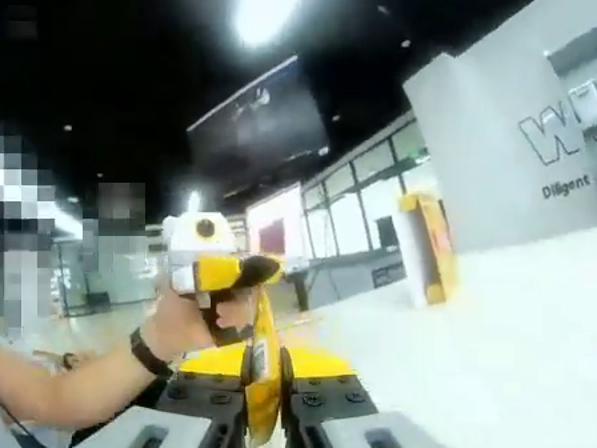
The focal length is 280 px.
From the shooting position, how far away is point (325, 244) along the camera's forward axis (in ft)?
18.491

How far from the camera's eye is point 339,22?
1.963 m

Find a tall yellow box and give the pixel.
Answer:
(431, 248)

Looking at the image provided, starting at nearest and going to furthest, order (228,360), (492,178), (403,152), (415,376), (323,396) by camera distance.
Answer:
1. (323,396)
2. (228,360)
3. (415,376)
4. (492,178)
5. (403,152)

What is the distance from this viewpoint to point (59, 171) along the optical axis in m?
2.792

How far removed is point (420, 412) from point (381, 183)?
4493 millimetres

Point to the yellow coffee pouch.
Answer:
[264,339]

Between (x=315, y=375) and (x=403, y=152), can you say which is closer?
(x=315, y=375)

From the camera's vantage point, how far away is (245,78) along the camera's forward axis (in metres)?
2.448

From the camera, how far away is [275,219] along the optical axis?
0.939 meters

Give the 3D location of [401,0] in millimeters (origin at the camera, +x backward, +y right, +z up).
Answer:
(-1728, 956, 1877)

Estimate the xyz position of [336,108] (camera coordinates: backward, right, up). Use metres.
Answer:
(-3.379, 0.512, 1.463)

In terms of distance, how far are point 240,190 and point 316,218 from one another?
4.864 metres

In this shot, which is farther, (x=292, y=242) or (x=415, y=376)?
(x=292, y=242)

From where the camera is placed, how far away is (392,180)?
4.226 metres

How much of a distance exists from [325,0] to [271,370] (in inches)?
95.85

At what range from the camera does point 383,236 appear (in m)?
4.129

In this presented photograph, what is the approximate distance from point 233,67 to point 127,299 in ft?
14.147

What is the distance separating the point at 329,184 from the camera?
544.9cm
